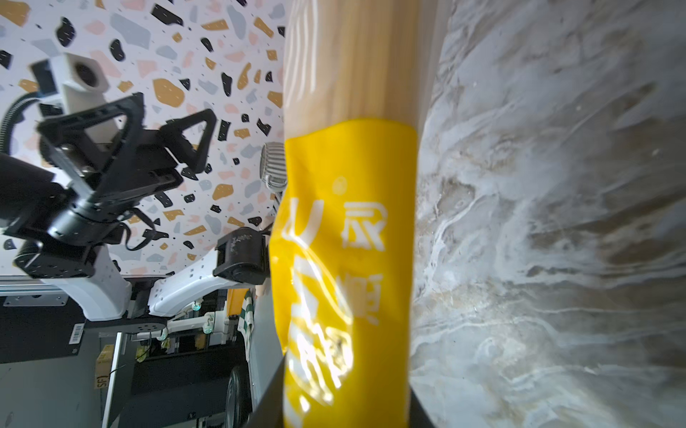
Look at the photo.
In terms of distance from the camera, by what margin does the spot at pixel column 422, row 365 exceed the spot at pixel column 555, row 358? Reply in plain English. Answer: About 7.6 cm.
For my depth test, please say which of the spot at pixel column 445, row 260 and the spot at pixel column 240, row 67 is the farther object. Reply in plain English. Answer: The spot at pixel column 240, row 67 lies farther out.
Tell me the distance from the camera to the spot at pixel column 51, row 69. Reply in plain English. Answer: It's 22.7 cm away.
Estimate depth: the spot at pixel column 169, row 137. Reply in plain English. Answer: Depth: 30.1 cm.
